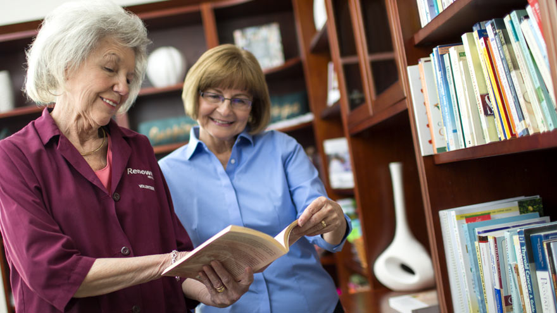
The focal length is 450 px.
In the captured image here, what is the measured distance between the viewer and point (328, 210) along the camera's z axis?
124cm

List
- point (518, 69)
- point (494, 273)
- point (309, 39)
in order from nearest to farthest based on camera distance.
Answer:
point (518, 69) < point (494, 273) < point (309, 39)

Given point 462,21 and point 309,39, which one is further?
point 309,39

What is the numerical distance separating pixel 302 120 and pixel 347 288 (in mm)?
1114

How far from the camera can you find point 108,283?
1005 millimetres

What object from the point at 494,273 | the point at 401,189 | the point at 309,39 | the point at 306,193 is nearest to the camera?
the point at 494,273

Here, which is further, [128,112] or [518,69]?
[128,112]

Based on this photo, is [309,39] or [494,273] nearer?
[494,273]

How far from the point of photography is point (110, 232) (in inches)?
43.9

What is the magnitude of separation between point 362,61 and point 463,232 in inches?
32.5

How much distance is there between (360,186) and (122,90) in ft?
4.21

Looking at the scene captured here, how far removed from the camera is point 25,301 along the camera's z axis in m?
1.03

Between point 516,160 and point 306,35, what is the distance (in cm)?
187

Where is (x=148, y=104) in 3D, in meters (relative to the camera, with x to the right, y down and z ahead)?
(-0.94, -0.38, 3.25)

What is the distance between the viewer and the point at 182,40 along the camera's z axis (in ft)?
10.9

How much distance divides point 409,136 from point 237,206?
99 centimetres

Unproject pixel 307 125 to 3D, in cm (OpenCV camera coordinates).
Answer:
(20, -21, 302)

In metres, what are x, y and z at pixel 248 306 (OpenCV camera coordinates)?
(-0.10, 0.47, 1.42)

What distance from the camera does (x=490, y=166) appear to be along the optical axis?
1.35 metres

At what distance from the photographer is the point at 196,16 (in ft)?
10.4

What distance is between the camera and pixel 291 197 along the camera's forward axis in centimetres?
156

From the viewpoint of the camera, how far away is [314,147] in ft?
10.8

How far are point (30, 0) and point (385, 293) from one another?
116 inches
